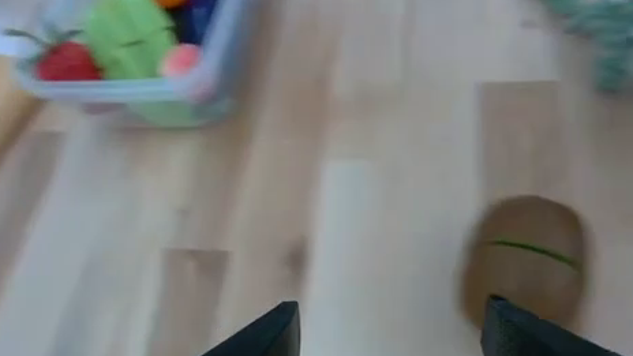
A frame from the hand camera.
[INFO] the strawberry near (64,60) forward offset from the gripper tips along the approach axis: 161 millimetres
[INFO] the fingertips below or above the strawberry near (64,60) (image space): below
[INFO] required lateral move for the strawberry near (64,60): left
